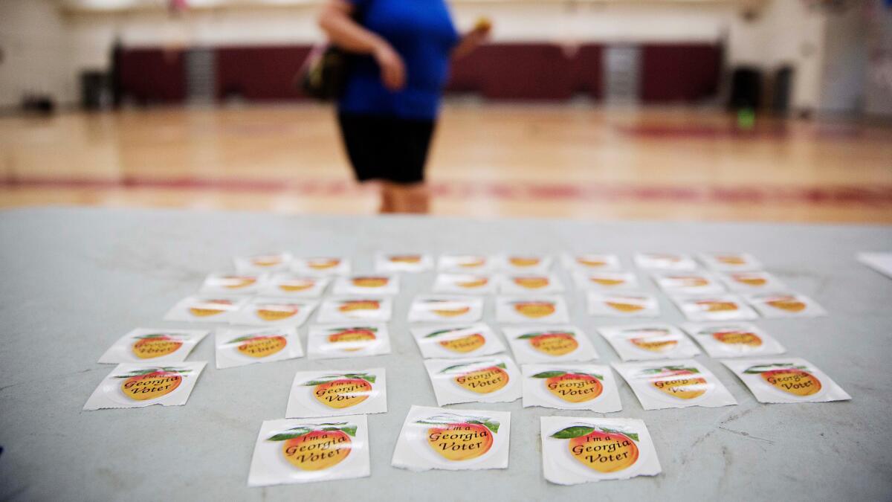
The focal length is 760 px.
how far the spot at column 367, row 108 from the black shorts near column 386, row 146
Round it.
I'd say 0.2 m.
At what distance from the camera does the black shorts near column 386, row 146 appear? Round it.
3.4 m, roughly.
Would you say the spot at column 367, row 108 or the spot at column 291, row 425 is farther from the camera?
I'd go with the spot at column 367, row 108.
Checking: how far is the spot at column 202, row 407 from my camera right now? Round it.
It's 1.3 m away.
